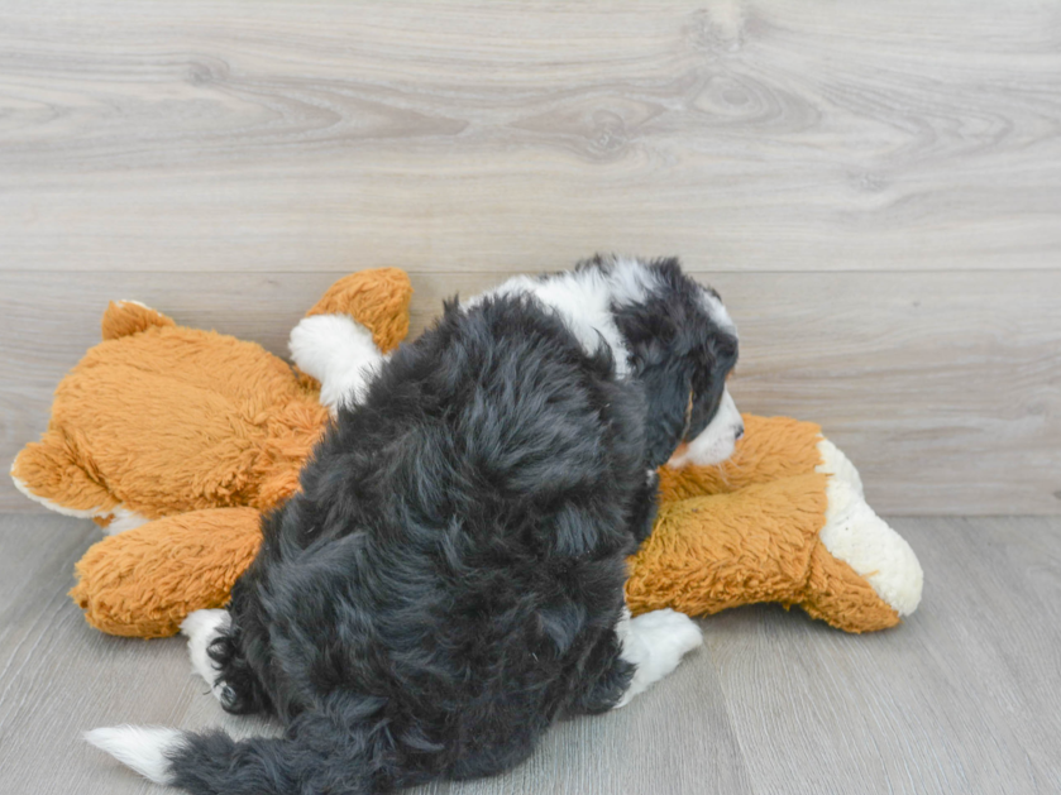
<question>From where this photo was taken, how far away is the orange plush toy? Use a full sentence.</question>
<answer>From the viewpoint of this photo, the orange plush toy is 718 millimeters away.</answer>
<question>If I drew a straight line from the orange plush toy seen at <264, 420> to point <324, 176>, how long would it be? Use a full sentence.</question>
<answer>Between the orange plush toy seen at <264, 420> and point <324, 176>, the distance is 158 millimeters.</answer>
<question>Report the depth value at point <364, 233>. Use a full sentence.</question>
<answer>The picture puts point <364, 233> at a depth of 759 millimeters.</answer>
<question>Report the depth value at point <949, 71>. Use a full sentence.</question>
<answer>Point <949, 71> lies at roughly 738 millimeters from the camera.</answer>
<question>depth from camera for point <619, 81>
Use a full sentence.</question>
<answer>Looking through the camera, point <619, 81> is about 732 millimeters away.</answer>
